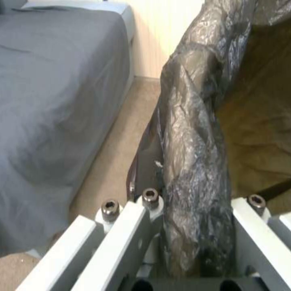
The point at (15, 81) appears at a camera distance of 523 millimetres.
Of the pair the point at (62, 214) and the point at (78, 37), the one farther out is the point at (78, 37).
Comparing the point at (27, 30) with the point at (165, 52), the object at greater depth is the point at (165, 52).
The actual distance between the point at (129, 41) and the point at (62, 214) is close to 624 millimetres.
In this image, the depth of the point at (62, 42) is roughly 644 millimetres.
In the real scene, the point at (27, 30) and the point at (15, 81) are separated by 298 millimetres, point to point.
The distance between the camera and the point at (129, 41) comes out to 861 millimetres.
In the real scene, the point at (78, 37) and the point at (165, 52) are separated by 423 millimetres, point to point.
